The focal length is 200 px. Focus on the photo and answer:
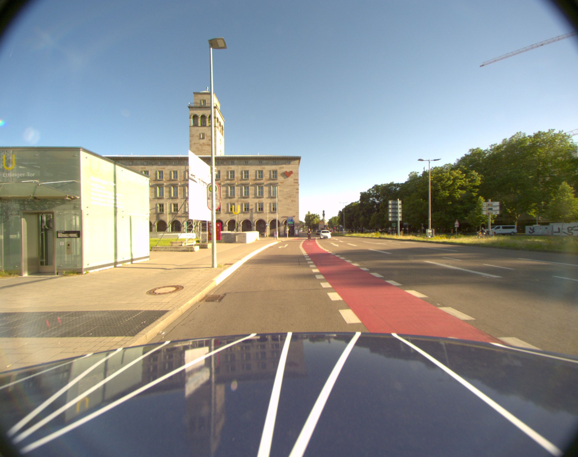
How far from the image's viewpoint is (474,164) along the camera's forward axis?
5638 cm

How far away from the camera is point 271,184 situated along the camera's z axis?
169ft

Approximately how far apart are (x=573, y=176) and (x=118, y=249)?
7921 cm

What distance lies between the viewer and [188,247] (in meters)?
14.4

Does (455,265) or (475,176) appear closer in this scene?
(455,265)

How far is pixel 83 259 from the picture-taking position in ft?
22.5

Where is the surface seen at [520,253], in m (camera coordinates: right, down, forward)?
(11.86, 1.15, 10.44)

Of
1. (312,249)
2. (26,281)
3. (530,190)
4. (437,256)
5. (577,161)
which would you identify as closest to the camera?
(26,281)

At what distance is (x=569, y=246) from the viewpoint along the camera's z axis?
10.9 meters

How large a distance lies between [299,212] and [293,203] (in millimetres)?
2797

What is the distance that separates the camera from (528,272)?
6563mm

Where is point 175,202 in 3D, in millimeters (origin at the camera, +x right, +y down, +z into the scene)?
(-28767, -7188, 50868)

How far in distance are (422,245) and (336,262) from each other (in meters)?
10.7

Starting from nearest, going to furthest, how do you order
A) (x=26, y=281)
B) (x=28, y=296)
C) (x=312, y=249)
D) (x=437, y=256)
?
(x=28, y=296)
(x=26, y=281)
(x=437, y=256)
(x=312, y=249)

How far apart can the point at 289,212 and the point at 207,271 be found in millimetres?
44528

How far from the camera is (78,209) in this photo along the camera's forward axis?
671 centimetres

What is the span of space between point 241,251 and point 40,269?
936 cm

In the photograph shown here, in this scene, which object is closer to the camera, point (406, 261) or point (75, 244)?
point (75, 244)

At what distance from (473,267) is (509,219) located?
85246 millimetres

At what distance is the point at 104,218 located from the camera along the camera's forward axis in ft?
25.1

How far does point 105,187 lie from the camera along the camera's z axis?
25.1 ft

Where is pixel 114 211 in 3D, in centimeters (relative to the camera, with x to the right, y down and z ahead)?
(-704, -77, 812)

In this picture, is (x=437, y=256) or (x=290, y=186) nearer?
(x=437, y=256)
